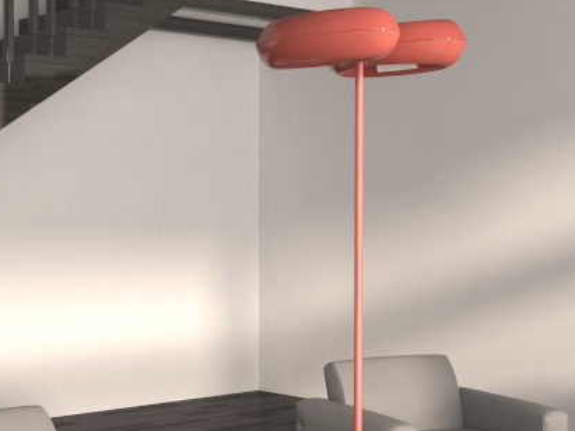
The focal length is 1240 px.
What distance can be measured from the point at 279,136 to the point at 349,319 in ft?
5.05

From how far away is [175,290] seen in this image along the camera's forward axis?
29.8 ft

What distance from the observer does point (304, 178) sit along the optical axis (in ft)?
30.3

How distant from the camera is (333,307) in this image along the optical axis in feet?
29.6

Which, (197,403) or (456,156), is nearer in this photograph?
(456,156)

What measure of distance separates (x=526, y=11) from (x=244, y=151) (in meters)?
2.65

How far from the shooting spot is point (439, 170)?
325 inches

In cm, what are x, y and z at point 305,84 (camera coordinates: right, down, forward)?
(14, -97, 921)

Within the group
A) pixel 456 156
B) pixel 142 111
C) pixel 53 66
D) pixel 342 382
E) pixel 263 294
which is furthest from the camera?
pixel 263 294

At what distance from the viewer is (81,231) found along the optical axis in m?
8.52

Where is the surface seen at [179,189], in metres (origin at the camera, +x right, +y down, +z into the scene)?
(-0.79, -0.19, 9.09)

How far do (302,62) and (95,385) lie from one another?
6.58m

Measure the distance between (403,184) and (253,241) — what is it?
1.57m

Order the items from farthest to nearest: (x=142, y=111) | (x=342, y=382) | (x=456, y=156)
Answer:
(x=142, y=111), (x=456, y=156), (x=342, y=382)

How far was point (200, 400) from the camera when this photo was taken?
358 inches

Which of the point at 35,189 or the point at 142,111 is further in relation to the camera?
the point at 142,111

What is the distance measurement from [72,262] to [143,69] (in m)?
1.48

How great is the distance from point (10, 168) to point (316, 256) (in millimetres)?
2338

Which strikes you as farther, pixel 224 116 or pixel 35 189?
pixel 224 116

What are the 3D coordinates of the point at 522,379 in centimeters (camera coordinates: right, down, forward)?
(148, 104, 776)

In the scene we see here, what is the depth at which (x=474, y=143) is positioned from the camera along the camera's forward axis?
26.4ft

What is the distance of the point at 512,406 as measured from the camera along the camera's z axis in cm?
558

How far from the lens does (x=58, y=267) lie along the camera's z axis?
27.6ft
